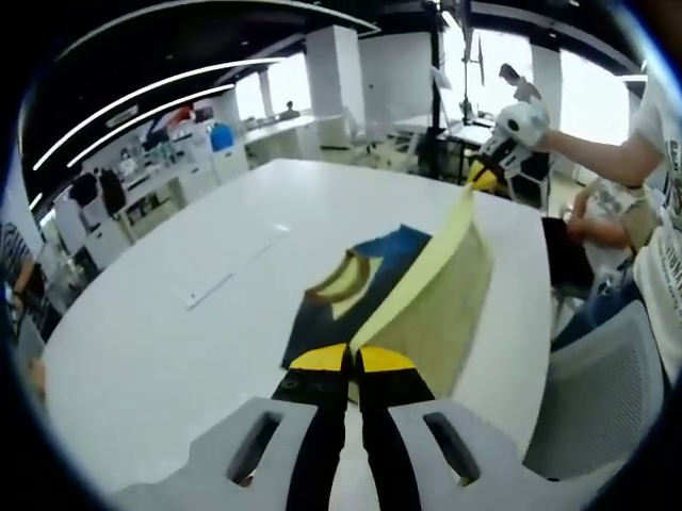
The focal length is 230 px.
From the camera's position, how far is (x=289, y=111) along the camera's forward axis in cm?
393.5

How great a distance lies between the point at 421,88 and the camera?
3224mm

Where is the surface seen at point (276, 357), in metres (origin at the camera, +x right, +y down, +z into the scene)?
(-0.102, 0.145, 0.274)

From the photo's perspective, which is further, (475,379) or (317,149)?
(317,149)

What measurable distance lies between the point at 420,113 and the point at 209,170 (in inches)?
144.24

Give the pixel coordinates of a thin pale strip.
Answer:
[209,291]

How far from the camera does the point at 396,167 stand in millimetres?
2572

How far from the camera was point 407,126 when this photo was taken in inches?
73.18

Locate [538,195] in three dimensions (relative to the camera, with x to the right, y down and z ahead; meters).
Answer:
(1.365, -0.407, 1.183)

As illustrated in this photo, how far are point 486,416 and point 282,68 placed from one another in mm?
5980

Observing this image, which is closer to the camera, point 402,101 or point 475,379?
point 475,379

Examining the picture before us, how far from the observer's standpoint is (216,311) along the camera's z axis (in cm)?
34.0

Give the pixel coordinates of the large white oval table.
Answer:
(161, 341)

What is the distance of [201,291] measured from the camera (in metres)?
0.377

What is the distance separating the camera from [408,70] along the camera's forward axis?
3.111 metres

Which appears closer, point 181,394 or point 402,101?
point 181,394

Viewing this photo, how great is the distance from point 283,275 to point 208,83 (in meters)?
6.420

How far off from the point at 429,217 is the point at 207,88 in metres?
6.590

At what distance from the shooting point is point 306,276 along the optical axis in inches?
15.44

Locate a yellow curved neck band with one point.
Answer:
[361, 269]
